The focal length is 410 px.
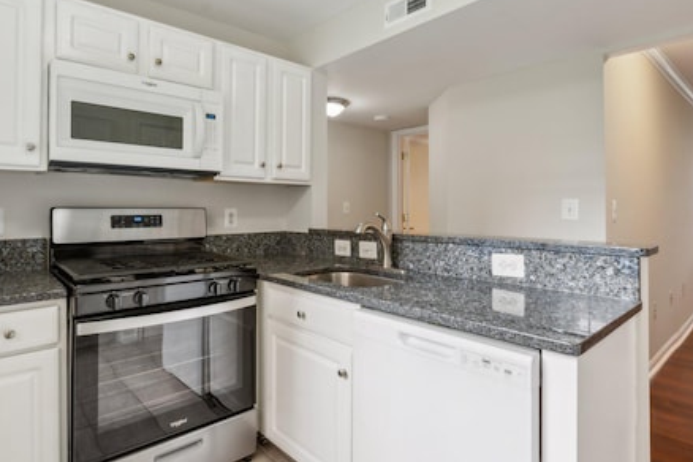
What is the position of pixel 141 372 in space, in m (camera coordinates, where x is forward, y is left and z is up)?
(1.60, 0.83, -0.57)

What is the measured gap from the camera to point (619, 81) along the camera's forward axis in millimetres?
2716

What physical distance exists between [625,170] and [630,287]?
5.50 feet

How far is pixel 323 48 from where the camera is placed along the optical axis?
2.53 m

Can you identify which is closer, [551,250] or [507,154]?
[551,250]

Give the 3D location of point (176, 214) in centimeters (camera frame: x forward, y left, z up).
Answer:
(225, 97, 10)

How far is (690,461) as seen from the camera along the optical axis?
2.20 m

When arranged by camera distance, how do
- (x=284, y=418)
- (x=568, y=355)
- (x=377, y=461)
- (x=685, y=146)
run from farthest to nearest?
(x=685, y=146), (x=284, y=418), (x=377, y=461), (x=568, y=355)

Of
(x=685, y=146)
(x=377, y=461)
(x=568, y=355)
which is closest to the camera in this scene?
(x=568, y=355)

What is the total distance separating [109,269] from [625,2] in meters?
2.48

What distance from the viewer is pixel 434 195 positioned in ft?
11.6

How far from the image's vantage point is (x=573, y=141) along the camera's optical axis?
2600 millimetres

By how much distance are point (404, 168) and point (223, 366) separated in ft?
12.4

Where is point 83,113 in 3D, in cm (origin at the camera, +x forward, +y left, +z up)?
(165, 113, 50)

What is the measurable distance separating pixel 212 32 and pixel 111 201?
1.21m

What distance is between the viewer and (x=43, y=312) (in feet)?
4.63

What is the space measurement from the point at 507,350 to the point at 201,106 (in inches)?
67.5

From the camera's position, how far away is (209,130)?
6.71 ft

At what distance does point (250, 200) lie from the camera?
106 inches

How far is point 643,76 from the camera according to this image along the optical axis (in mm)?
3195

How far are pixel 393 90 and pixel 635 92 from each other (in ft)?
5.47

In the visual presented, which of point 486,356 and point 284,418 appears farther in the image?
point 284,418
